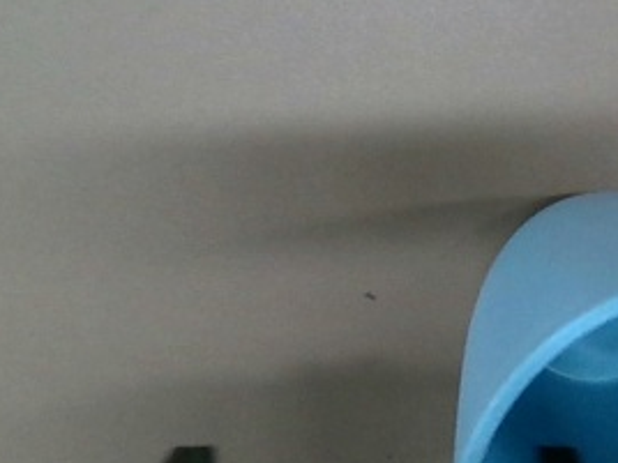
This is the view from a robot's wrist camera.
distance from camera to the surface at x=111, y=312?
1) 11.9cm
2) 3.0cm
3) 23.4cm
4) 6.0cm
3
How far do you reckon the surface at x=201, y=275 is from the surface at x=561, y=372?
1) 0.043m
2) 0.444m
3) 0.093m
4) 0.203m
3
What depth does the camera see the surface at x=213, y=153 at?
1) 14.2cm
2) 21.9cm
2
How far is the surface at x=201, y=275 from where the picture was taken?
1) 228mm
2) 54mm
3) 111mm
1
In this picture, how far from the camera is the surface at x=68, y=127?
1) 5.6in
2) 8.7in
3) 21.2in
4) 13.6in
2
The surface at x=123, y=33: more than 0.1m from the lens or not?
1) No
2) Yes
2
